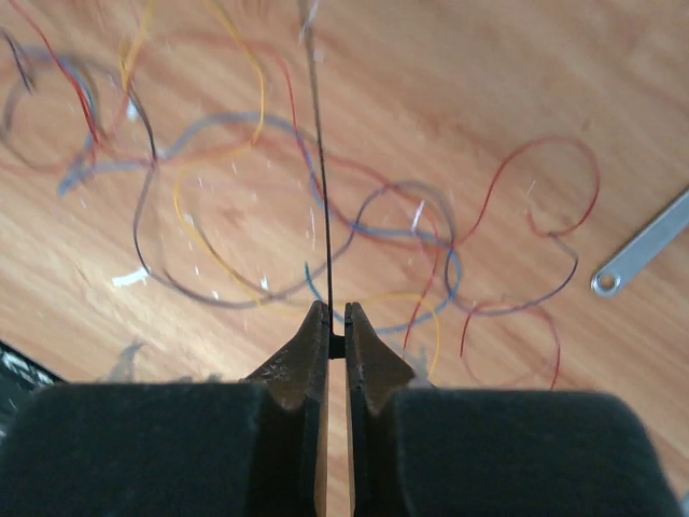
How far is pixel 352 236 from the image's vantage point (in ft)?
1.187

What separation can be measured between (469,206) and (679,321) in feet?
0.749

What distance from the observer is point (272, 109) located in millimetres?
347

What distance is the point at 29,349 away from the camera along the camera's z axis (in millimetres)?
359

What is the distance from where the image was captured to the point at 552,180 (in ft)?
1.195

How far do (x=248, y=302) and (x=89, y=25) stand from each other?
10.16 inches

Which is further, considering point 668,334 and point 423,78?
point 668,334

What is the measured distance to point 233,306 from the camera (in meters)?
0.363

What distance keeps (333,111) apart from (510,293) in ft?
0.730

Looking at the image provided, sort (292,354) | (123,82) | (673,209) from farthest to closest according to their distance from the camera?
(673,209), (123,82), (292,354)

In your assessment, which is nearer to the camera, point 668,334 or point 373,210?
point 373,210

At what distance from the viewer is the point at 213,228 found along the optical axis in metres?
0.355

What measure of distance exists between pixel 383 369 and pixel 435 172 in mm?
297

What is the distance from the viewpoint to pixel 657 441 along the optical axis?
1.299 feet

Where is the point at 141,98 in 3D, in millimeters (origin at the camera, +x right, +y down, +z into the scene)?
(-164, -129, 341)

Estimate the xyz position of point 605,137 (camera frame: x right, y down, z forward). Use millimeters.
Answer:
(231, -103, 362)

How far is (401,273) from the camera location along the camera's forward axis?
0.367 m

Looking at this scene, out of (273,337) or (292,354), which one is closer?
(292,354)

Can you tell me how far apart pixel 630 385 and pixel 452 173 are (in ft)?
0.858

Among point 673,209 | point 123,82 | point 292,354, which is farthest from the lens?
point 673,209

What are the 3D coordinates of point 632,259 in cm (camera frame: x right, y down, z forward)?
(25.9, 0.3, 36.9)

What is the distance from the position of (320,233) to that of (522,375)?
22.7cm

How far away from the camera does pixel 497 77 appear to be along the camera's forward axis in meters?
0.353
